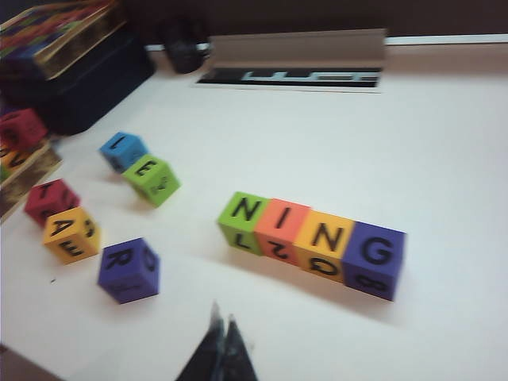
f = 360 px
<question>quick check: the row reading N-I-N-G located at (312,233) left or right of the tool tip
Format: JSON</question>
<answer>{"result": "right"}</answer>
<question>In this picture, how far from the camera is the row reading N-I-N-G located at (312,233) (mm)? Format: JSON</question>
<answer>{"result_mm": 379}</answer>
